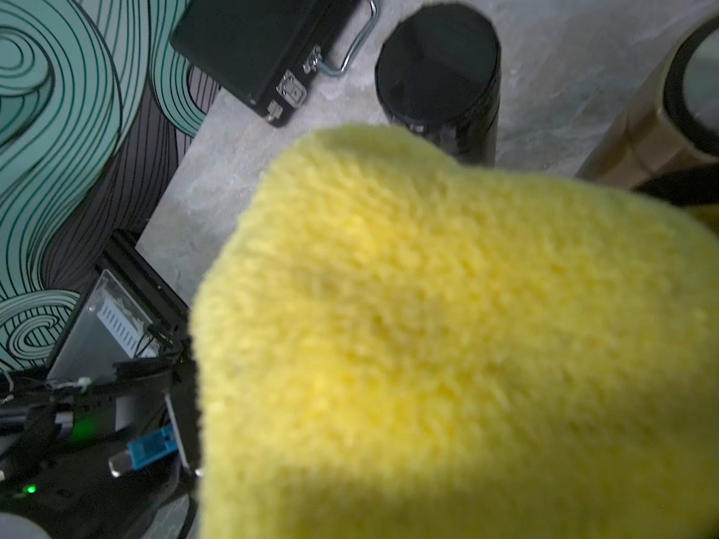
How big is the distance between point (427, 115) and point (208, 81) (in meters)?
0.553

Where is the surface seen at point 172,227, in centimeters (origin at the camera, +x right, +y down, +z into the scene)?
(-30.2, -6.5, 52.8)

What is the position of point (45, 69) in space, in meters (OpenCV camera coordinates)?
(-0.390, -0.233, 0.417)

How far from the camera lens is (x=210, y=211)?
19.66 inches

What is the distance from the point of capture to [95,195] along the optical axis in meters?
0.530

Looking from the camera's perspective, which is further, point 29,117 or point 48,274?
point 48,274

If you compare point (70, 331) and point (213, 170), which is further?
point (70, 331)

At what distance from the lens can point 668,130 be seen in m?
0.114

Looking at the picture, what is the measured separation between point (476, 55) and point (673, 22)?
13.35 inches

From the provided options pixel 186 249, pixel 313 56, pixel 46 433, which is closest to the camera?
pixel 46 433

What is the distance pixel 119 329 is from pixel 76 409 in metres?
0.409

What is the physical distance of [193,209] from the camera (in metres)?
0.514

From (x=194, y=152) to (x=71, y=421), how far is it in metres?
0.422

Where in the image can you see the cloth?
(463, 327)

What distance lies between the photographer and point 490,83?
0.440 feet

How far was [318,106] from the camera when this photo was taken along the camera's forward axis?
1.437 feet

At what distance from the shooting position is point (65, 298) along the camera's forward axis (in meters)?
0.590

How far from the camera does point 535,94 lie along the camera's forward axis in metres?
0.327
